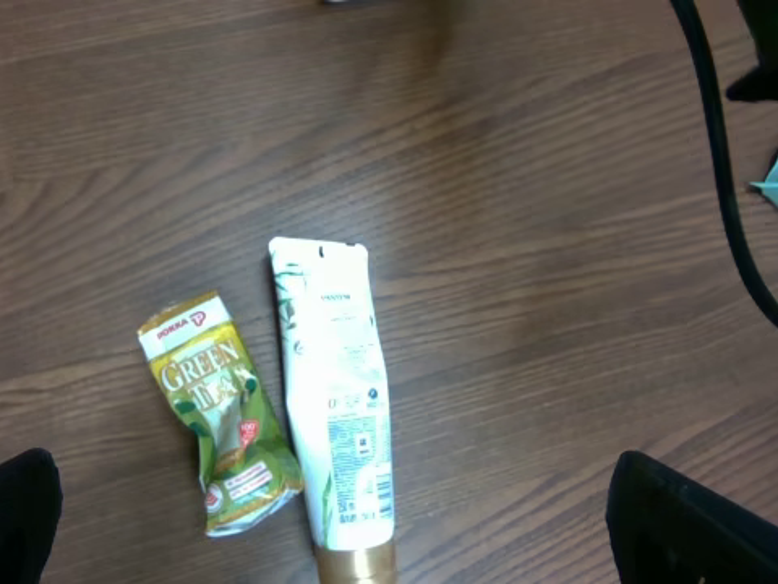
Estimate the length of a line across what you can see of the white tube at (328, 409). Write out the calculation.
True size ≈ 5.9 cm
Edges: (289, 414), (387, 403)
Size in pixels = √((387 - 289)² + (414 - 403)²) = 99 px
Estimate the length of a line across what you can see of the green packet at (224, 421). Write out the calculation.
True size ≈ 12.7 cm
Edges: (184, 303), (259, 519)
Size in pixels = √((259 - 184)² + (519 - 303)²) = 229 px
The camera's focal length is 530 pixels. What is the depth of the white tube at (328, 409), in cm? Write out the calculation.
Distance = focal length · true size / size in pixels = 530 · 5.9 / 99 = 31.6 cm
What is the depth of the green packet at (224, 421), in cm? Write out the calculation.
Distance = focal length · true size / size in pixels = 530 · 12.7 / 229 = 29.4 cm
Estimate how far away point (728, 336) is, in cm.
39.4
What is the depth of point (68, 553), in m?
0.317
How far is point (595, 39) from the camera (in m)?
0.417
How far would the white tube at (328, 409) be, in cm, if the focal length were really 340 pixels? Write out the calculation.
Distance = focal length · true size / size in pixels = 340 · 5.9 / 99 = 20.3 cm
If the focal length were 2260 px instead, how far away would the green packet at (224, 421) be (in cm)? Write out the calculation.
Distance = focal length · true size / size in pixels = 2260 · 12.7 / 229 = 125.3 cm
